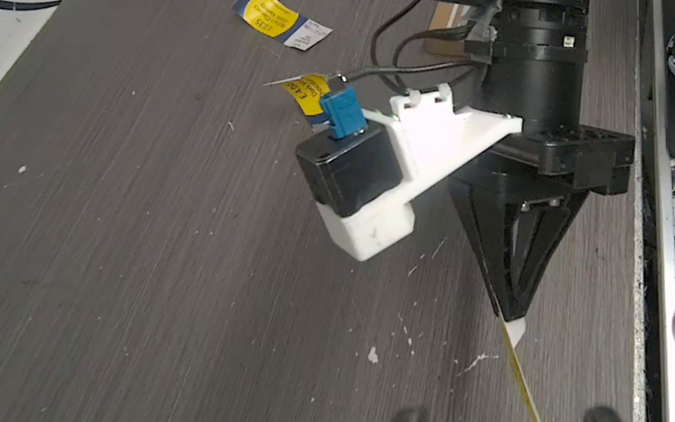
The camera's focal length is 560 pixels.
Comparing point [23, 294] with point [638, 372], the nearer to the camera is point [638, 372].
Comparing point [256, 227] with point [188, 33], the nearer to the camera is point [256, 227].
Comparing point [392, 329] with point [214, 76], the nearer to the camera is point [392, 329].
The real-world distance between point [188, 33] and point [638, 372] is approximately fifty-eight centimetres.
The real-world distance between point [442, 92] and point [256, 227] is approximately thirty-one centimetres.
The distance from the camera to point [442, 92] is twenty-five centimetres.
